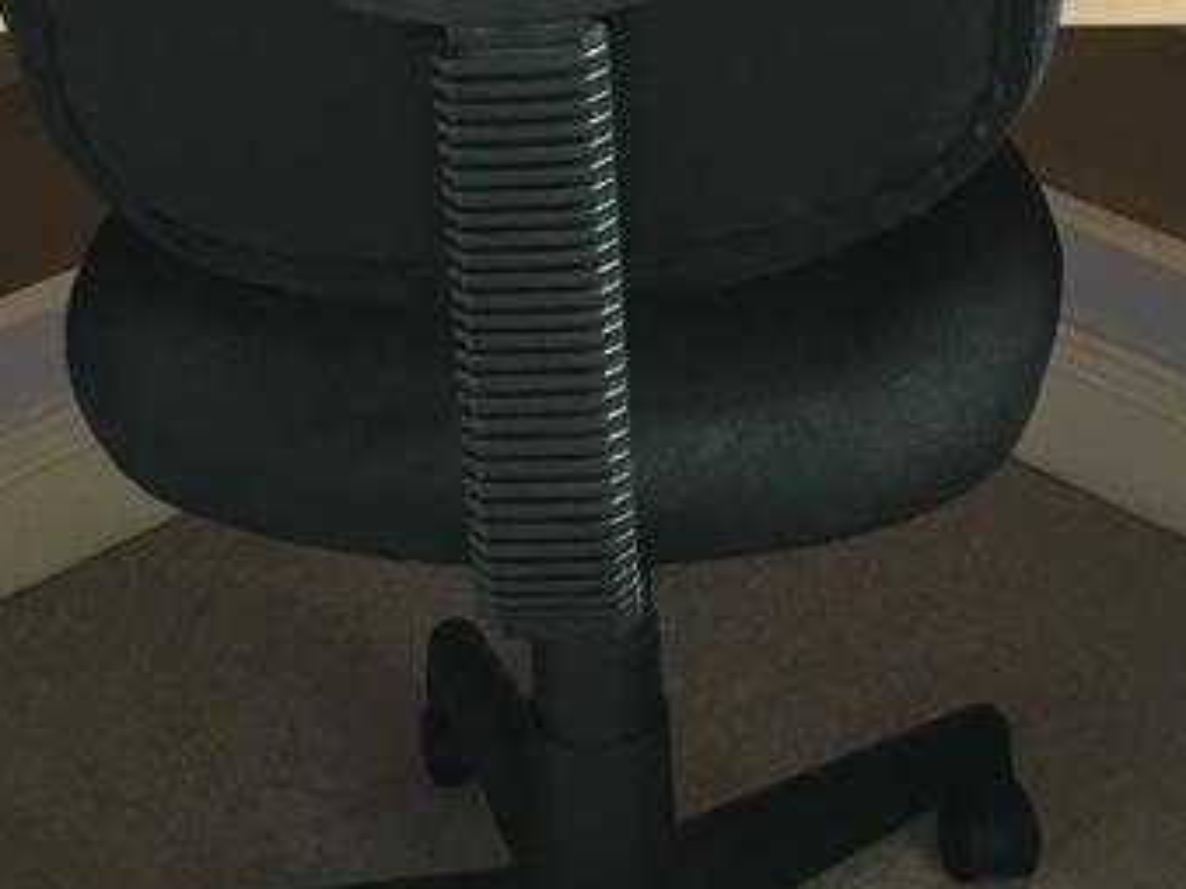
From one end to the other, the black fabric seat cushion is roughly 0.4 m.
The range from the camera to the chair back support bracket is 2.0 m.
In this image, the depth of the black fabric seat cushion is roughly 2.1 m.
